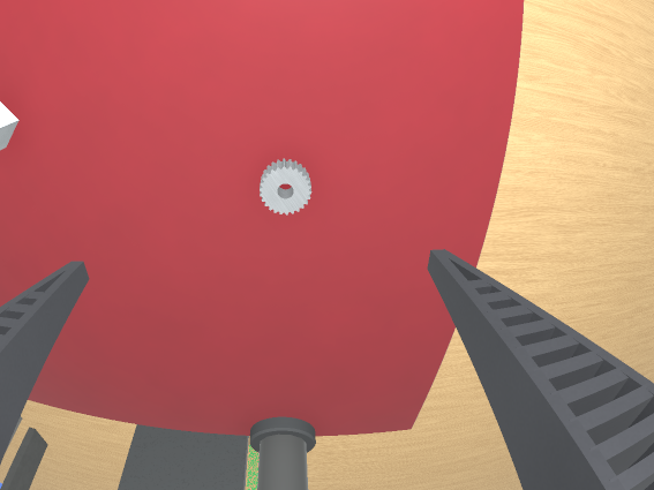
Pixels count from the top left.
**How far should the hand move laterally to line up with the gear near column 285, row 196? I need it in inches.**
0.5 inches right.

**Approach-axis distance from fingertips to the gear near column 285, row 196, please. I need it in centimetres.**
Approximately 17.0 centimetres.

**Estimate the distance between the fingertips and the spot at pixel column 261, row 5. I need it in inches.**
Approximately 8.1 inches.

